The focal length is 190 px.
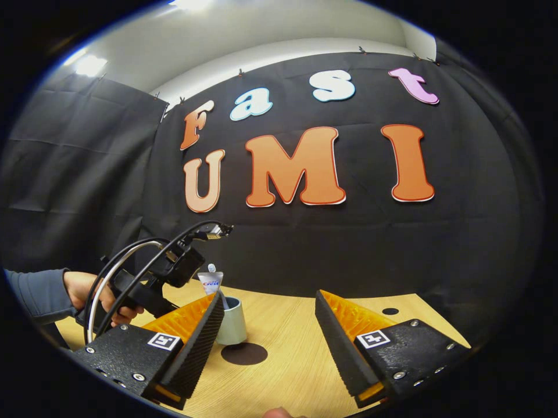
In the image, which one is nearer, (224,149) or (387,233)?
(387,233)

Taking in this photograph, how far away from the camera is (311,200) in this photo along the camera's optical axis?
1.986 ft

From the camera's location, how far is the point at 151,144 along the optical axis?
3.272 ft

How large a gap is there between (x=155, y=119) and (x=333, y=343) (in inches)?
61.52

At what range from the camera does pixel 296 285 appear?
0.610 m

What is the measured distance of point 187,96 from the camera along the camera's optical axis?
3.492ft

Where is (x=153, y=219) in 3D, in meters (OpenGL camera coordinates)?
(-0.772, -0.066, -0.957)

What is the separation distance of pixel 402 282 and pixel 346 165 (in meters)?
0.479

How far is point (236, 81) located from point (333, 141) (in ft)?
2.564

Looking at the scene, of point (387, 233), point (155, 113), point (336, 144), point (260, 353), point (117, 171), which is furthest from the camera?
point (155, 113)

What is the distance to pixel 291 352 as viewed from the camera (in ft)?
0.893

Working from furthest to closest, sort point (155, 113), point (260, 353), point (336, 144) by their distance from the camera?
point (155, 113), point (336, 144), point (260, 353)

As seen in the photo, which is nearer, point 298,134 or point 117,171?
point 298,134

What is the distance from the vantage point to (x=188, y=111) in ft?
3.256

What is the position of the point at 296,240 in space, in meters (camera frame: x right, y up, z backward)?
(0.061, -0.120, -0.623)

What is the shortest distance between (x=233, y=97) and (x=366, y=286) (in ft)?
3.812

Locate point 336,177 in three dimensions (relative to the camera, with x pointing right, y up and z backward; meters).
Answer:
(0.186, 0.116, -0.573)

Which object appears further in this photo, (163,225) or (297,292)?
(163,225)

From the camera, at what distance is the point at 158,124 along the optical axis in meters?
1.029

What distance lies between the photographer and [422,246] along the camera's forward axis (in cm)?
44.8

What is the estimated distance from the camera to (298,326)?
1.254ft

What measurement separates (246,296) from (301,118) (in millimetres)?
803

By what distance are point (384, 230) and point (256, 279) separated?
508 millimetres
